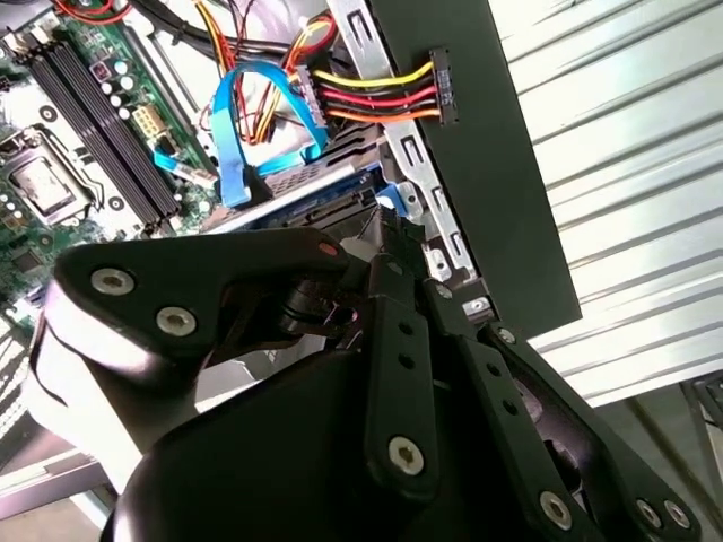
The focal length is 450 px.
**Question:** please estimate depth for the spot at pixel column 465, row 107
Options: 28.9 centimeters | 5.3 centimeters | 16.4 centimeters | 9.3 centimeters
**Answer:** 16.4 centimeters

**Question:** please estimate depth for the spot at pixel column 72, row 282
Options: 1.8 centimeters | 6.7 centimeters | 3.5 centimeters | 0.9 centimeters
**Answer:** 6.7 centimeters

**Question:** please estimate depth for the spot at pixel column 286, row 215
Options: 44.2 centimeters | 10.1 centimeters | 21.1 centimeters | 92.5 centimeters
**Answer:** 21.1 centimeters

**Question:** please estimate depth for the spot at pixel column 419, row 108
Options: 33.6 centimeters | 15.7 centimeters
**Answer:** 15.7 centimeters

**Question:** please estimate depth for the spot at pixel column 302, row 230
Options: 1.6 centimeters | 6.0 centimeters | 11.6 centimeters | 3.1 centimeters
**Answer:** 11.6 centimeters

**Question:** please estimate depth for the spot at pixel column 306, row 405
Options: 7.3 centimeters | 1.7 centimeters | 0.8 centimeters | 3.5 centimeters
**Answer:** 7.3 centimeters

